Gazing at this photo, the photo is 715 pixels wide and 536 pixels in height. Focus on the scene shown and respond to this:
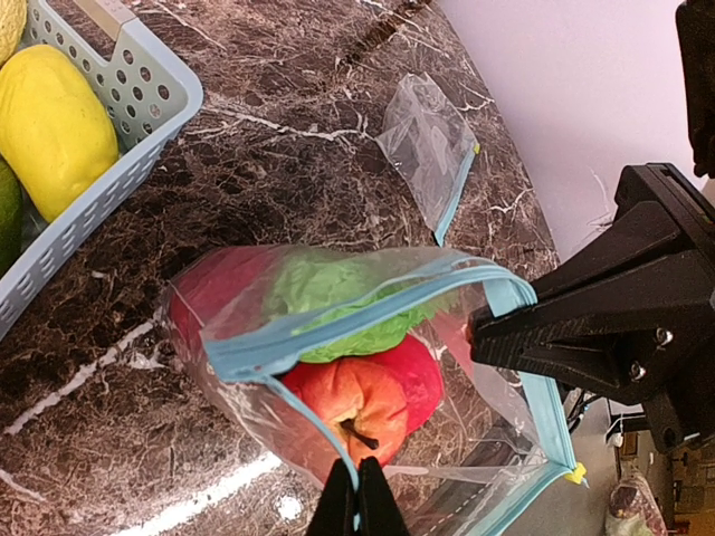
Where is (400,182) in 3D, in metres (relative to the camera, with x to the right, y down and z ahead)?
(0.052, -0.086, 0.370)

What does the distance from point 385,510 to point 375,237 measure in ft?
0.894

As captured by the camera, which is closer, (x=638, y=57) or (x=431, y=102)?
(x=431, y=102)

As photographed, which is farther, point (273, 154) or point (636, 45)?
point (636, 45)

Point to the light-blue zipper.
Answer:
(268, 345)

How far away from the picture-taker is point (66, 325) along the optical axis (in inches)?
6.54

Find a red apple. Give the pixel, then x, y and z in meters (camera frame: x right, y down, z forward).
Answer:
(352,402), at (0.002, 0.055, 0.152)

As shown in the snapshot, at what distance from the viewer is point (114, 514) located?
0.498 feet

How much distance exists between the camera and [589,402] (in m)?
0.522

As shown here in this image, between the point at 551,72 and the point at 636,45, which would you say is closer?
the point at 636,45

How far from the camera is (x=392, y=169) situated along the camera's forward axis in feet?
1.207

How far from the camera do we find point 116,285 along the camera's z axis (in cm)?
19.0

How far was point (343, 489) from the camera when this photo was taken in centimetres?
7.5

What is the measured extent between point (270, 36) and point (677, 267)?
361mm

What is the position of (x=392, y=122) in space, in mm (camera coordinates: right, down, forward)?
(44, -145, 357)

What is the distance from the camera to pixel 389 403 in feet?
0.508

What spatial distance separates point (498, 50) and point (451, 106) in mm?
332

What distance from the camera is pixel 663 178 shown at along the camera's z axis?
108 mm

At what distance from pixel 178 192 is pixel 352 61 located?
26.0 centimetres
